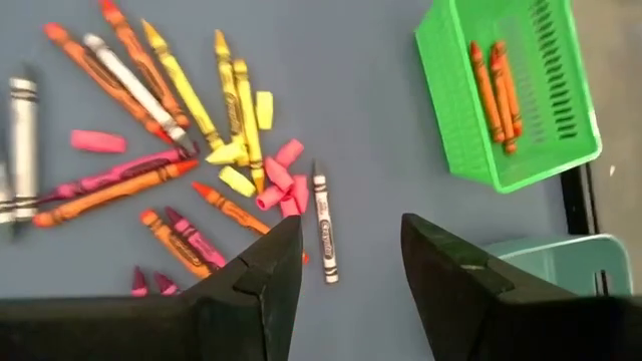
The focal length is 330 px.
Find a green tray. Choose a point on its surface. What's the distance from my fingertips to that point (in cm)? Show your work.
Where the fingertips would meet: at (350, 235), depth ≈ 10.9 cm
Green tray: at (529, 23), depth ≈ 27.1 cm
Forward = object depth - fingertip depth = 27.1 - 10.9 = 16.2 cm
Right of the fingertips ≈ 16.6 cm
Down from the fingertips ≈ -15.0 cm
Distance = √(forward² + right² + down²) = √(16.2² + 16.6² + (-15.0)²) = 27.6 cm
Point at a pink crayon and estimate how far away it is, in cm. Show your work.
Location: (291, 150)
Edge pixels: (279, 162), (299, 142)
Size in the image = √((299 - 279)² + (162 - 142)²) = 28 px
Actual size ≈ 2.0 cm
Depth = focal length × actual size / size in the image = 330 × 2.0 / 28 = 23.6 cm
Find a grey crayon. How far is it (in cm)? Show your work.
Location: (23, 129)
Edge pixels: (23, 64), (23, 221)
Size in the image = 221 - 64 = 157 px
Actual size ≈ 9.0 cm
Depth = focal length × actual size / size in the image = 330 × 9.0 / 157 = 18.9 cm
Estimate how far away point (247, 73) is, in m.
0.228
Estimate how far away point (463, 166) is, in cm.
25.2
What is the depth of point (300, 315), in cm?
23.4
